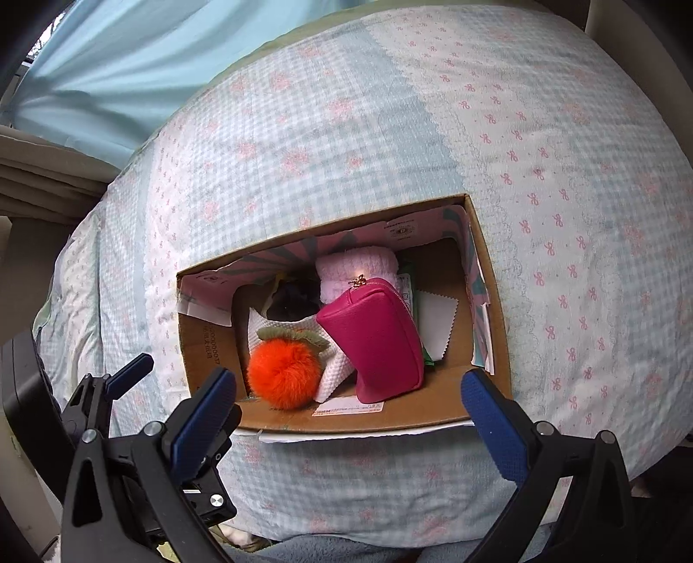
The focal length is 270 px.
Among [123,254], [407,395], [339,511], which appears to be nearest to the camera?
[407,395]

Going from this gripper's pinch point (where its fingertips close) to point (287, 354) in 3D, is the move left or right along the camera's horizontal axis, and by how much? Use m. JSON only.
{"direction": "left", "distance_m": 0.057}

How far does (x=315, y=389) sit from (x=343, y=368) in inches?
1.37

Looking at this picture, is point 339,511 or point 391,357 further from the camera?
point 339,511

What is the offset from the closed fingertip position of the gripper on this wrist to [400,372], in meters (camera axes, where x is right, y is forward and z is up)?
(0.043, 0.080, -0.026)

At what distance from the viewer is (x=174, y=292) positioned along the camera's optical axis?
0.409 metres

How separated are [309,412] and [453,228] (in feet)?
0.728

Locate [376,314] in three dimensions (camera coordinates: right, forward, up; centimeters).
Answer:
(2.1, 19.8, -1.4)

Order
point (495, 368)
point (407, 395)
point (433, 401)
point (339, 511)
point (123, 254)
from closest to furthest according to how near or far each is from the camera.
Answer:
point (495, 368) → point (433, 401) → point (407, 395) → point (339, 511) → point (123, 254)

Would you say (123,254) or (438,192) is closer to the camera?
(438,192)

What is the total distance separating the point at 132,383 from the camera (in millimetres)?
162

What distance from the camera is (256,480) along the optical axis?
0.335m

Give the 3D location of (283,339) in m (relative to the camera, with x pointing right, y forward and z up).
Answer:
(-0.062, 0.251, -0.042)

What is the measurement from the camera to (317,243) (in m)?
0.237

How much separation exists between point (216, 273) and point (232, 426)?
0.606 ft

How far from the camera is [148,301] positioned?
441 mm

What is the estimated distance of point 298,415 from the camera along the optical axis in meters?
0.231

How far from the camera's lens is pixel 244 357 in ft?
1.118

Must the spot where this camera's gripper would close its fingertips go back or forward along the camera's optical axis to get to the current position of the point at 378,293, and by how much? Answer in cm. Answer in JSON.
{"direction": "forward", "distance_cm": 6.9}

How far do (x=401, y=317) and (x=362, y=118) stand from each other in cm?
28.1

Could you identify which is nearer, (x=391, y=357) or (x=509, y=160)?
(x=391, y=357)

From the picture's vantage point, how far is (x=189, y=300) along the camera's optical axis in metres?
0.277

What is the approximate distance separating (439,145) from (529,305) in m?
0.217

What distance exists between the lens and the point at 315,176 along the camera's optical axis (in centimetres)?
32.7

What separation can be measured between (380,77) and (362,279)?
0.333m

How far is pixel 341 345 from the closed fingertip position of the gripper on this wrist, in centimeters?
7.6

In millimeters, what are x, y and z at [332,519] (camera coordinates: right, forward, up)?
(-21, 284, -325)
